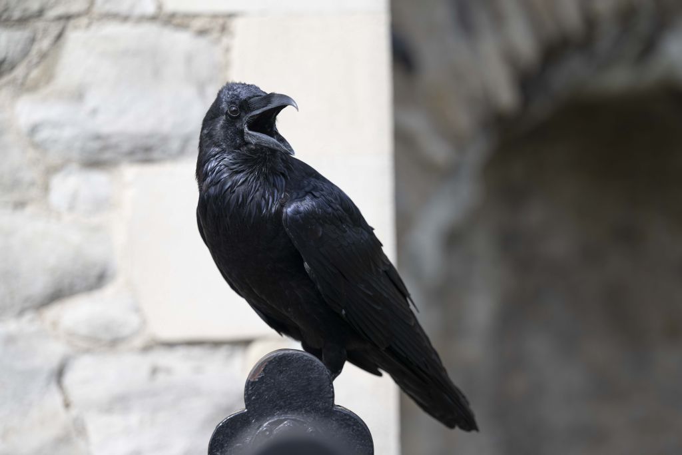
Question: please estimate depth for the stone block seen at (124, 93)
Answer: ~207.5 cm.

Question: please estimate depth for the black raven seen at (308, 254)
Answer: ~145.9 cm.

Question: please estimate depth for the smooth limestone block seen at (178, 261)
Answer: ~203.8 cm.

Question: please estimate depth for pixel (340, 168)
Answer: ~204.1 cm.

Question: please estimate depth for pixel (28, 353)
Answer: ~203.5 cm.

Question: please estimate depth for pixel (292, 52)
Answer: ~206.3 cm.

